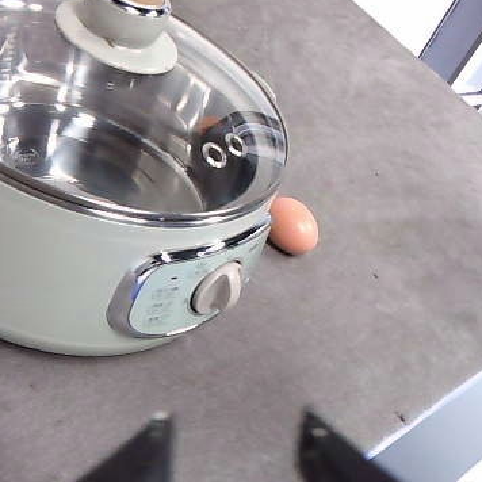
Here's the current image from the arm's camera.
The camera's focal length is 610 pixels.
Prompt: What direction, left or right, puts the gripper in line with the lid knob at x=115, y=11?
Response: Left.

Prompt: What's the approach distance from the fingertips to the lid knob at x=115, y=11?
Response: 0.241 metres.

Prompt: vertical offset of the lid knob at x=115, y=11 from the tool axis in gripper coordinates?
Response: 0.105 metres up.

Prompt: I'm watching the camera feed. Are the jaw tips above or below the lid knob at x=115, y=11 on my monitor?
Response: Below.

